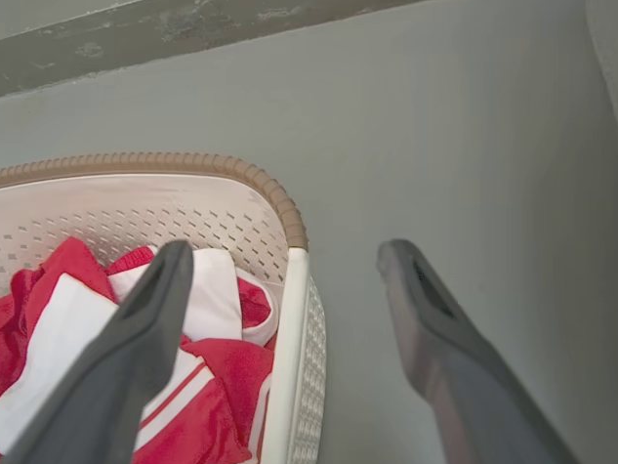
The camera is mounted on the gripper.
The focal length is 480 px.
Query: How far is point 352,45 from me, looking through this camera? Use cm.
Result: 46.6 centimetres
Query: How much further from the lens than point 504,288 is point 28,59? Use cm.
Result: 20.2 centimetres
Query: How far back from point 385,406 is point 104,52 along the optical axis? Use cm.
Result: 20.7 centimetres
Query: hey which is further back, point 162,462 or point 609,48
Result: Point 162,462
